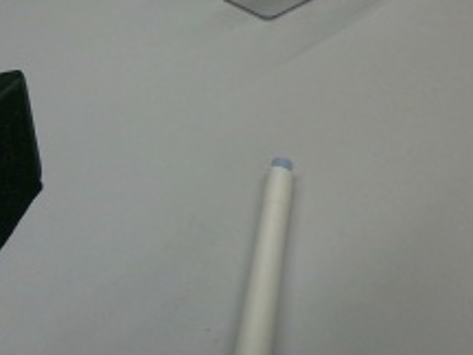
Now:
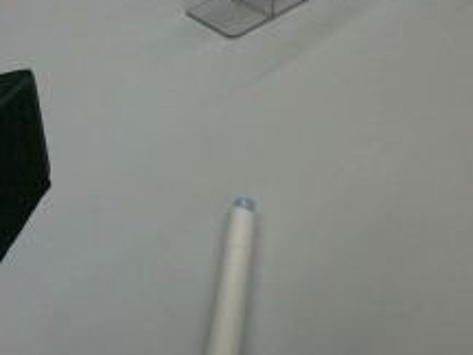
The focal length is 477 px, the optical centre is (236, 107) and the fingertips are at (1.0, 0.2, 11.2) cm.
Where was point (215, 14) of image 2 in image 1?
out of view
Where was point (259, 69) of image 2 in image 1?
[295, 48]
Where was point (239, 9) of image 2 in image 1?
out of view
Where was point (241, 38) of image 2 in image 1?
[277, 20]
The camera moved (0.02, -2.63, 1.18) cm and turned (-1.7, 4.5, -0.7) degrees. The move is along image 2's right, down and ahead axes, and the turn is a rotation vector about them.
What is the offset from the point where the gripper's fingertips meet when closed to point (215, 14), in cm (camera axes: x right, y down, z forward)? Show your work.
Same point in image 1: out of view, so can't triangulate
Estimated depth ≈ 35.3 cm
Right of the camera = (x - centre x) × depth / focal length = (215 - 236) × 35.3 / 477 = -1.6 cm
Down from the camera = (y - centre y) × depth / focal length = (14 - 107) × 35.3 / 477 = -6.9 cm
Offset = (right, down, depth) - fingertips = (-1.6, -6.9, 35.3) - (1.0, 0.2, 11.2) = (-2.6, -7.1, 24.1) cm
Between the fingers? no
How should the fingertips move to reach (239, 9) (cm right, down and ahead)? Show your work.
Same point in image 1: out of view, so can't triangulate
Estimated depth ≈ 34.4 cm
Right of the camera = (x - centre x) × depth / focal length = (239 - 236) × 34.4 / 477 = 0.2 cm
Down from the camera = (y - centre y) × depth / focal length = (9 - 107) × 34.4 / 477 = -7.1 cm
Offset = (right, down, depth) - fingertips = (0.2, -7.1, 34.4) - (1.0, 0.2, 11.2) = (-0.8, -7.3, 23.2) cm
Between the fingers? no
